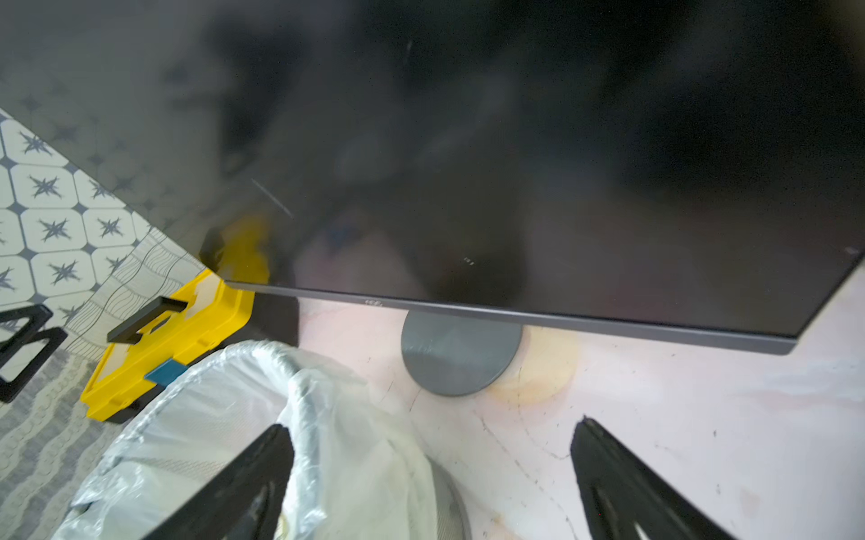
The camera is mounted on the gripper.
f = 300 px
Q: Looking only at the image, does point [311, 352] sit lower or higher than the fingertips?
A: higher
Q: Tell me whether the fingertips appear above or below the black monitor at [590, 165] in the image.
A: below
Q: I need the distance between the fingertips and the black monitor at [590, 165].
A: 4.8 inches
